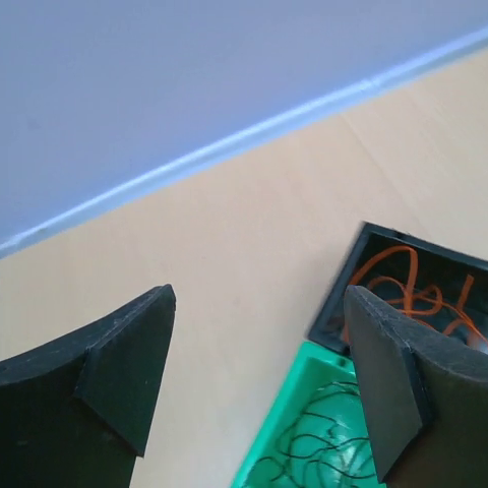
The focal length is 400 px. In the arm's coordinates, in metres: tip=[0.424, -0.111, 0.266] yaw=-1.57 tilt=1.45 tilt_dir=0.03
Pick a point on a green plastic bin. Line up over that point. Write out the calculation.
Green plastic bin: at (310, 442)
Spot straight below the gripper: (324, 411)
Gap right in the picture ≈ -0.014 m
Gap up in the picture ≈ -0.025 m
Picture right, in the arm's axes = (cos(yaw), sin(yaw)) = (cos(-1.57), sin(-1.57)) = (0.001, -1.000)
Picture up, in the arm's axes = (-sin(yaw), cos(yaw)) = (1.000, 0.001)
Move = gap right × picture right + gap up × picture up = -0.014 × (0.001, -1.000) + (-0.025) × (1.000, 0.001) = (-0.025, 0.014) m
New position = tip + move = (0.424, -0.111) + (-0.025, 0.014) = (0.399, -0.097) m
Distance to move = √((-0.025)² + 0.014²) = 0.029 m
Lined up already (within 0.02 m)? 0.029 ≥ 0.02, so no
